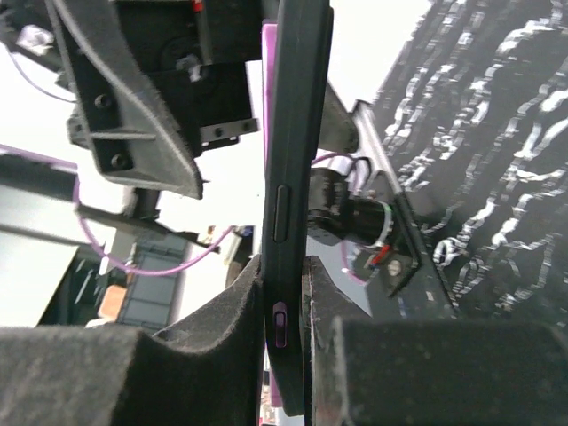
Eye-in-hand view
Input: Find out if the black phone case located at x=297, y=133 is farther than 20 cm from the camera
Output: Nope.
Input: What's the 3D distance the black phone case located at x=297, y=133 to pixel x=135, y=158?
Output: 13.2 cm.
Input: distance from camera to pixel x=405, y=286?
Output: 45.0 cm.
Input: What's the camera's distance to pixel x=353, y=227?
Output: 48.5 cm.
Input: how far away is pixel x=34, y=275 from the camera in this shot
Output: 277.9 cm.
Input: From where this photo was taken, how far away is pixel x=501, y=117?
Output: 36.4 cm.
